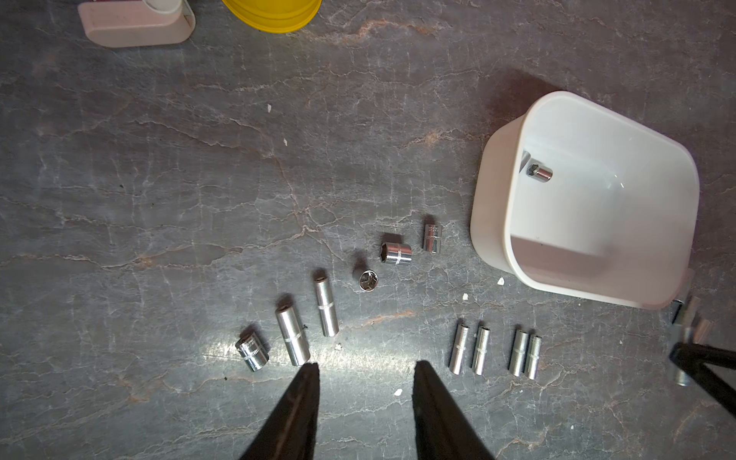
Q1. Would the box at (490, 199) remain out ahead of the end effector after it moves 7cm forward?
A: No
B: Yes
A1. B

Q2. Lateral offset direction of the box at (490, 199) relative to the TCP: left or right?
A: left
B: right
A2. B

